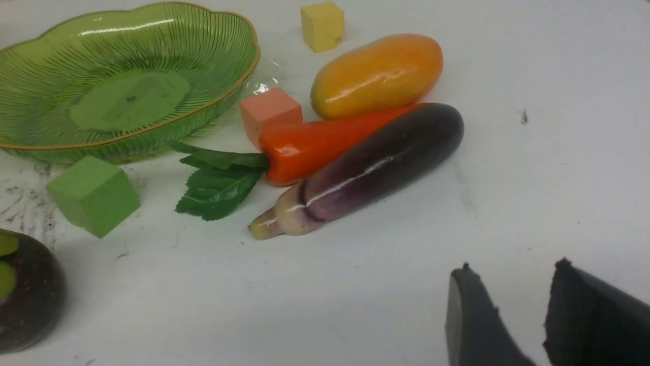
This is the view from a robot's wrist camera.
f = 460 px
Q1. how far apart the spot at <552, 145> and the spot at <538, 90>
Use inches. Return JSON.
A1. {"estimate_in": 3}

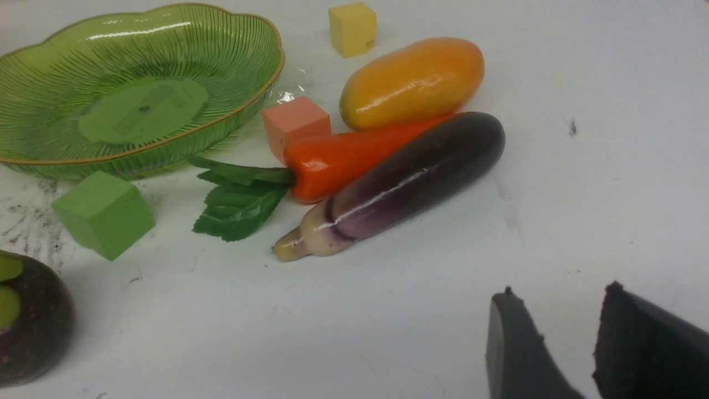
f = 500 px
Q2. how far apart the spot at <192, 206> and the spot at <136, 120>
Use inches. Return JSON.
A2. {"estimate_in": 5}

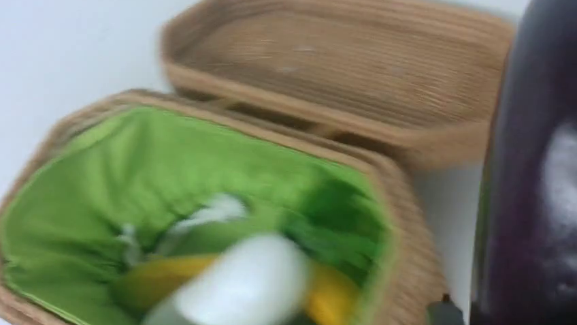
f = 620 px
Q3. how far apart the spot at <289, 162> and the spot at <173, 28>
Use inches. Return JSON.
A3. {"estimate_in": 7}

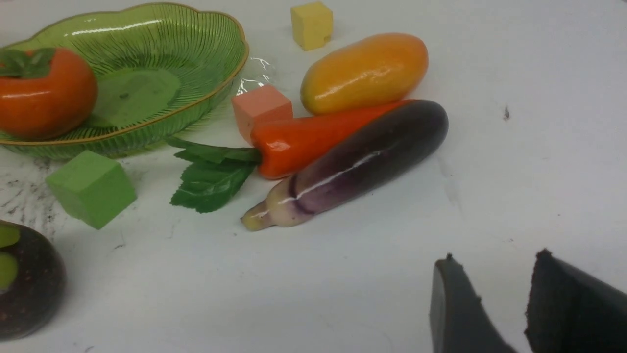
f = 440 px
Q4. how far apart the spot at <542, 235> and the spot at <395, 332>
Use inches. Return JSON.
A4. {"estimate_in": 5}

